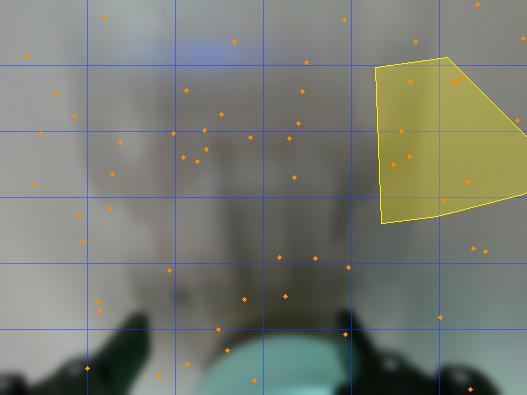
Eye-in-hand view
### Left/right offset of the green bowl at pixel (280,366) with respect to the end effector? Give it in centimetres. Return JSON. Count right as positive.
{"right_cm": 1.8}

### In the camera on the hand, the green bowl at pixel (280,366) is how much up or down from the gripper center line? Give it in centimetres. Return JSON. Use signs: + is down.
{"down_cm": 2.6}

